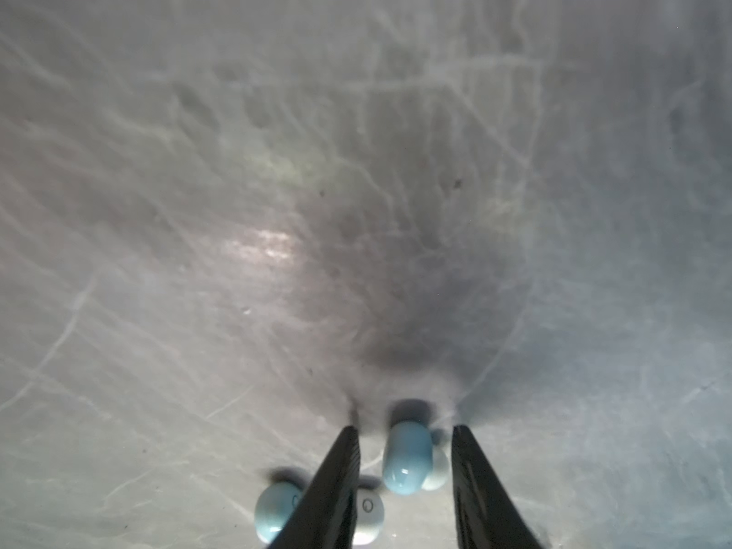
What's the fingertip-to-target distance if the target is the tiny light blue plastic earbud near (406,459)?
0.5 cm
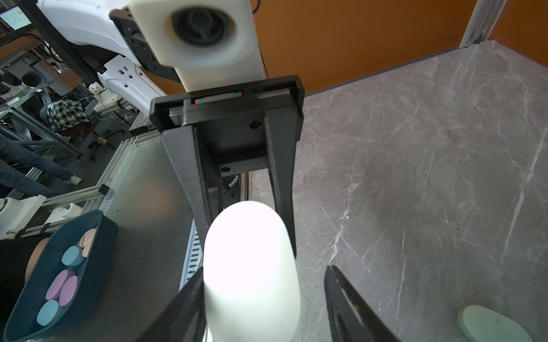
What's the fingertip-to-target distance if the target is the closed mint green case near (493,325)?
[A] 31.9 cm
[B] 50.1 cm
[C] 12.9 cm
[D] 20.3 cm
[A]
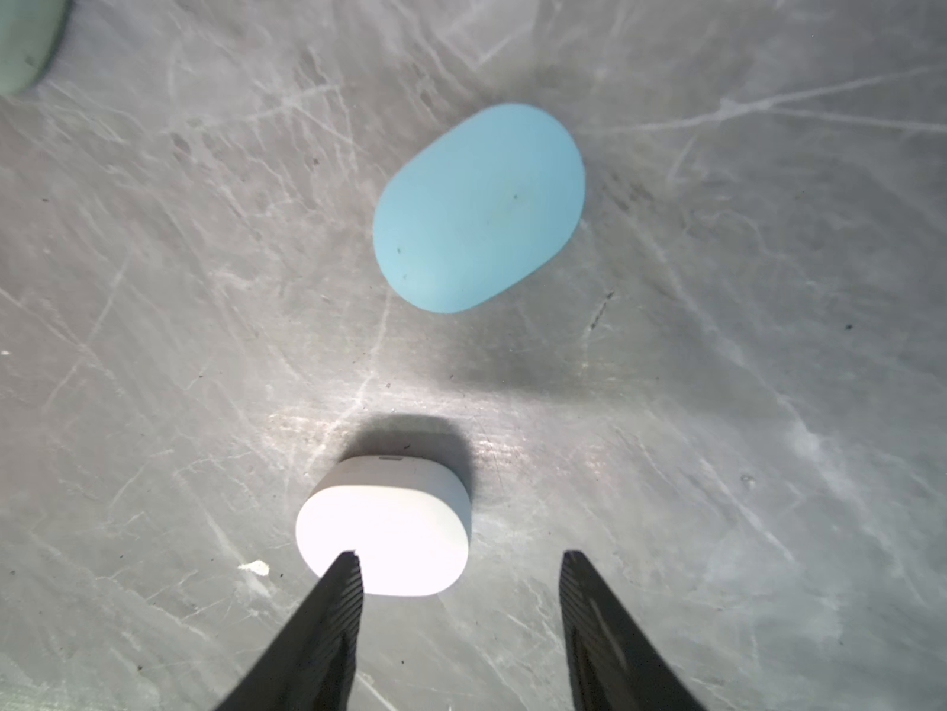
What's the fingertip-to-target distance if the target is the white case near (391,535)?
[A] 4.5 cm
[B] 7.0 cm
[A]
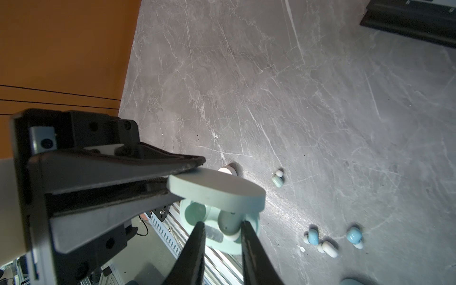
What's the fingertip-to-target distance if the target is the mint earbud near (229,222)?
1.5 cm
